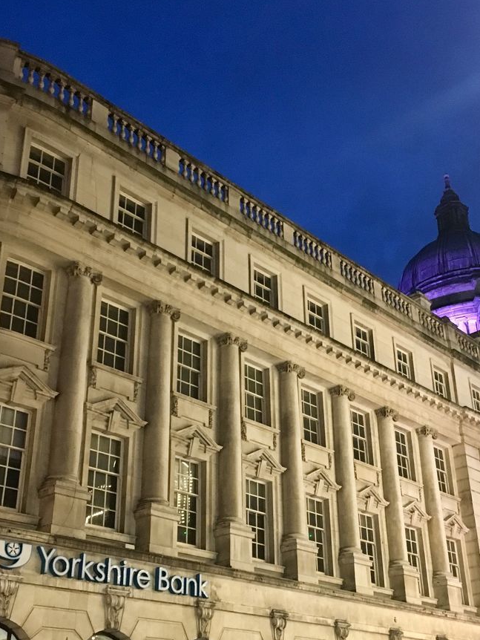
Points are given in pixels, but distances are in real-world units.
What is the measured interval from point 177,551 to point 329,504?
7.75 meters

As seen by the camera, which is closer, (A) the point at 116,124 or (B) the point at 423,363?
(A) the point at 116,124

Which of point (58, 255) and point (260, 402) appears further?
point (260, 402)

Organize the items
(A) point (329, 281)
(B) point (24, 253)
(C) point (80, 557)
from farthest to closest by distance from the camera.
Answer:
(A) point (329, 281) > (B) point (24, 253) > (C) point (80, 557)

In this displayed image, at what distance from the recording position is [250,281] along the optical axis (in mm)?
28901

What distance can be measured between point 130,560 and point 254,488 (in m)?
6.63

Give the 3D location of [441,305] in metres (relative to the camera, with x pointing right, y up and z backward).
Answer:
(17.62, 1.26, -67.85)

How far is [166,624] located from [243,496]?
215 inches

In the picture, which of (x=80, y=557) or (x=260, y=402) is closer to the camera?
(x=80, y=557)

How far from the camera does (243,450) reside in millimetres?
25689

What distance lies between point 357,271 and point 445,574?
44.3 feet

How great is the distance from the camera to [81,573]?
62.4 ft

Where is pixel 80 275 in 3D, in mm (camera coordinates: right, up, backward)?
(-4631, 1267, -23089)

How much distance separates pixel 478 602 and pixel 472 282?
4116 centimetres

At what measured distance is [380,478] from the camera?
30.7 meters

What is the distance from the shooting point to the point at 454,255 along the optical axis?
73.3 m

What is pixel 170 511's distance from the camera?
2184cm

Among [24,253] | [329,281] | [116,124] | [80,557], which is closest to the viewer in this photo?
[80,557]

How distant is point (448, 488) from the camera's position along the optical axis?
34597 mm

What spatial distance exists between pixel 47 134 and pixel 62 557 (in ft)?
41.8

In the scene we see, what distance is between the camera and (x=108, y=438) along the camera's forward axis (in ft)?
73.2

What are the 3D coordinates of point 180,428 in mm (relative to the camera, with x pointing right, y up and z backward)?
(-1826, -3351, -23997)

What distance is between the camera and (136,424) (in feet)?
74.3
